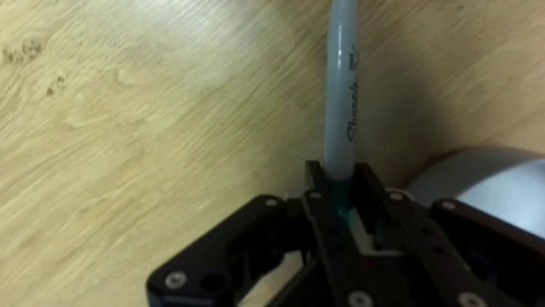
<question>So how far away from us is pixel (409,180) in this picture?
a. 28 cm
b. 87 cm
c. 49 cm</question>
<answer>a</answer>
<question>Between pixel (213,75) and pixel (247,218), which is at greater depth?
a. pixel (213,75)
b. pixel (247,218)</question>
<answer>a</answer>
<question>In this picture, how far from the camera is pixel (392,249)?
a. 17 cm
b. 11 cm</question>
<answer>b</answer>
